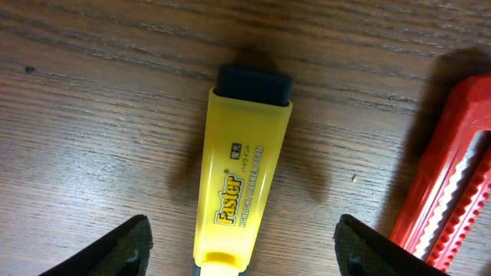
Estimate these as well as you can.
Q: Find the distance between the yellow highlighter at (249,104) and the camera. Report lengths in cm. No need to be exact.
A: 7
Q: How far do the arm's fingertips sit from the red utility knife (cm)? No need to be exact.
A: 8
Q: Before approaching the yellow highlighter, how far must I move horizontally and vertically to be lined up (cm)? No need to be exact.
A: right 0, up 5
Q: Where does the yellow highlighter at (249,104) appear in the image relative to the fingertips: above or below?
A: above
